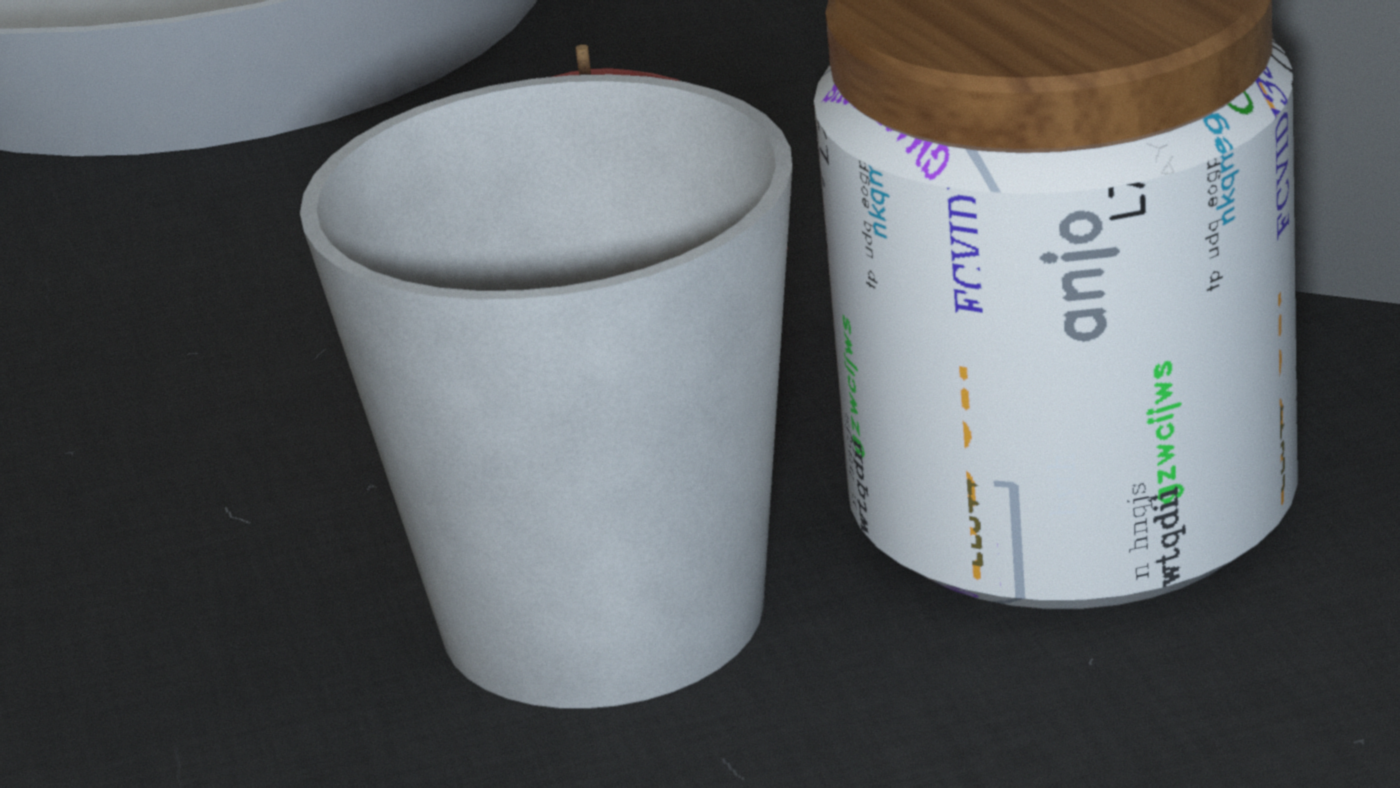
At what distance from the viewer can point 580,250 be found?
0.687 m

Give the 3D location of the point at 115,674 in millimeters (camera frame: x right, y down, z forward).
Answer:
(-114, 55, 683)

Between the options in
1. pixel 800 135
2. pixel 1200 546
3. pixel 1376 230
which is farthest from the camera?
pixel 800 135

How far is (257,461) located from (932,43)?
7.73 inches

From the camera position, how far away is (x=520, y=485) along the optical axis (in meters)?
0.626

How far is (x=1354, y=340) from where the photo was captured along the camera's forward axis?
750 millimetres

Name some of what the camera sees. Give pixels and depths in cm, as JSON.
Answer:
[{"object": "cup", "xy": [577, 399], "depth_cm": 61.3}]

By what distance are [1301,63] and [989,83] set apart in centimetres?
14.8

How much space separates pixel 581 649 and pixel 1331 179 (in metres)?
0.211

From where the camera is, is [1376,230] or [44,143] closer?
[1376,230]

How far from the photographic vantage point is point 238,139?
890 millimetres

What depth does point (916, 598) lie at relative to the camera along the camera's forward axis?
68.0 centimetres

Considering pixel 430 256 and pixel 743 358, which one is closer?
pixel 743 358

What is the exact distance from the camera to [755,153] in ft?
2.141

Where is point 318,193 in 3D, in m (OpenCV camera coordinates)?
(-0.070, -0.037, 0.642)

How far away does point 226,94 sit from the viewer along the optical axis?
874mm

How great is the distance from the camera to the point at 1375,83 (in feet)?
2.421

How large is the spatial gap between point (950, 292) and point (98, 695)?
184 millimetres
